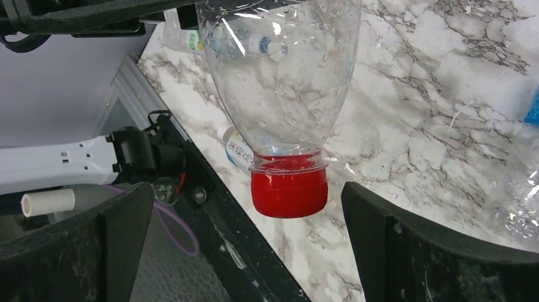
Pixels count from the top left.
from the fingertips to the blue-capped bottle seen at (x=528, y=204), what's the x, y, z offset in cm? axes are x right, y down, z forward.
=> (27.5, 3.9, 17.0)
